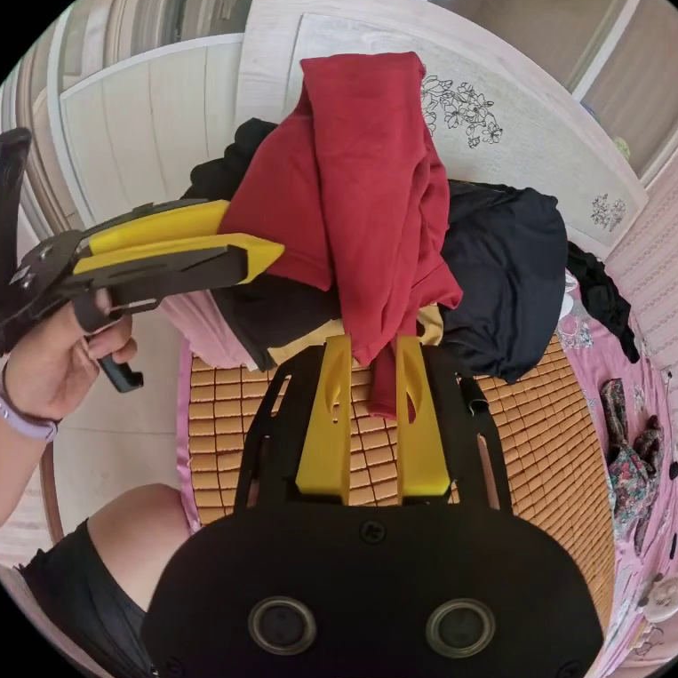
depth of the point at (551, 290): 36.1cm.
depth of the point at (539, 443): 36.1cm.
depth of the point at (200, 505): 27.0cm.
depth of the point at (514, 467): 33.3cm.
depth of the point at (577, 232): 72.6cm.
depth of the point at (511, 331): 39.5cm.
